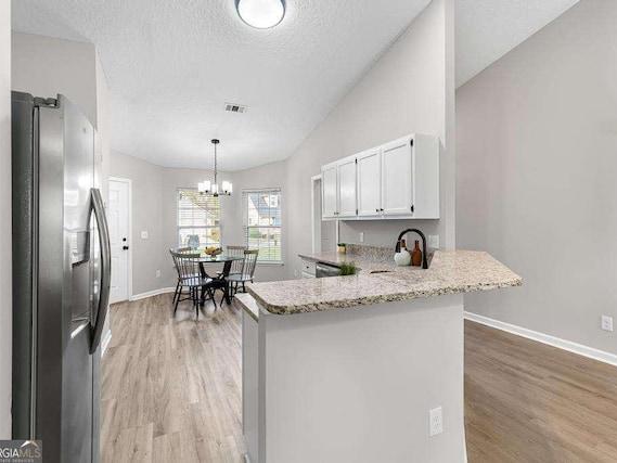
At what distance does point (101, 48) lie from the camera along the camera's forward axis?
292cm

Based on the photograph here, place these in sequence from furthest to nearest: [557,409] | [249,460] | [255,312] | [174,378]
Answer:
[174,378] → [557,409] → [249,460] → [255,312]

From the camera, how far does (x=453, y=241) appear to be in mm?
2793

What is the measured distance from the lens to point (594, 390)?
2.35 metres

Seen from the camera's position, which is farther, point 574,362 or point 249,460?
point 574,362

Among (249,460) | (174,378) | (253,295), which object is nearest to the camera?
(253,295)

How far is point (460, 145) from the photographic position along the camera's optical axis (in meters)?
4.25

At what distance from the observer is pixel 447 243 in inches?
107

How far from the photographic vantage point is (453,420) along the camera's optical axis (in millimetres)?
1488

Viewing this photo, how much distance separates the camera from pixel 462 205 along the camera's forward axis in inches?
168

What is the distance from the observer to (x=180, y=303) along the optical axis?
5.48 m

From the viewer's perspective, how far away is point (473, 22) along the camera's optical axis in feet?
10.4

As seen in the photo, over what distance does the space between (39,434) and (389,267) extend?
253cm

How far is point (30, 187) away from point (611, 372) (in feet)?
13.3

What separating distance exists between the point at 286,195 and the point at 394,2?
4.21 meters

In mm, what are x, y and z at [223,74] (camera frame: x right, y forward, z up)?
(-904, 3469, 1692)

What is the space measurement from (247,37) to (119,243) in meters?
4.15

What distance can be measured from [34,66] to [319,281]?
3.16 metres

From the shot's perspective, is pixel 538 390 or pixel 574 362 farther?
pixel 574 362

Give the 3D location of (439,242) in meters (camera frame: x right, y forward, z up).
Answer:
(1.16, 2.76, -0.10)

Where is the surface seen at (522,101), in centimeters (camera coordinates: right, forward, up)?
(243, 353, 148)

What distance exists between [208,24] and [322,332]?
279 centimetres

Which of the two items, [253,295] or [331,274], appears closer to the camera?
[253,295]
